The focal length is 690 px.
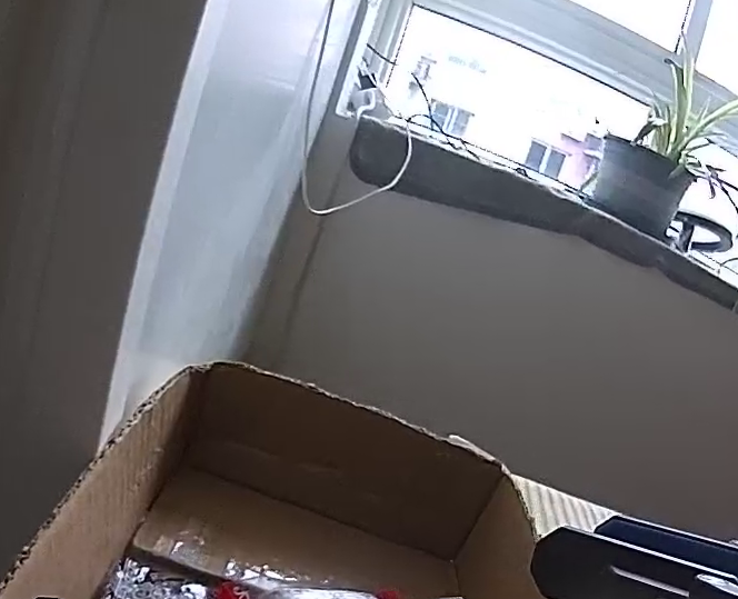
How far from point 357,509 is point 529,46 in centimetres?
144.1

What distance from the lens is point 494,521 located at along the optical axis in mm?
314

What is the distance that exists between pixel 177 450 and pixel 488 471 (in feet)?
0.505

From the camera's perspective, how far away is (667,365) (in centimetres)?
88.4

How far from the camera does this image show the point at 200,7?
0.177 metres

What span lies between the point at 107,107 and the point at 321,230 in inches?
26.48

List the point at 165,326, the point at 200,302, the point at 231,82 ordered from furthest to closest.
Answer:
the point at 200,302 > the point at 165,326 > the point at 231,82

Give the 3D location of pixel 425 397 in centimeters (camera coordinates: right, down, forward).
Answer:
(7.5, 12.8, 90.1)

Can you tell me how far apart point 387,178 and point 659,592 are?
0.728 metres

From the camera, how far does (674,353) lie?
0.880m

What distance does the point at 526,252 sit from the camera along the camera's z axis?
2.808 feet

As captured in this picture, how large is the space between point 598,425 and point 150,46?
2.796 feet

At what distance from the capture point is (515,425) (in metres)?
0.906

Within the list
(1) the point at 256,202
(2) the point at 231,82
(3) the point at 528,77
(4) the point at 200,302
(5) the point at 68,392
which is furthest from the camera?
(3) the point at 528,77

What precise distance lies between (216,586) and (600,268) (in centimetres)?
72.2

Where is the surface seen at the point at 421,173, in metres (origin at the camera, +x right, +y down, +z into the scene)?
(0.067, -0.156, 0.838)

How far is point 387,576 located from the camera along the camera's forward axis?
12.19 inches

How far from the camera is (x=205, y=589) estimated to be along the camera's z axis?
9.56 inches

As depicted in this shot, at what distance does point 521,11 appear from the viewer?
1497mm

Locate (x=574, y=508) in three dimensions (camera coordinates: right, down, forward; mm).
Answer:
(149, 141, 455)

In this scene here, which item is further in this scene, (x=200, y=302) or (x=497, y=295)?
(x=497, y=295)

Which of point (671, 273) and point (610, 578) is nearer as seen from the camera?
point (610, 578)

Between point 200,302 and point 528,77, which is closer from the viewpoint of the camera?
point 200,302
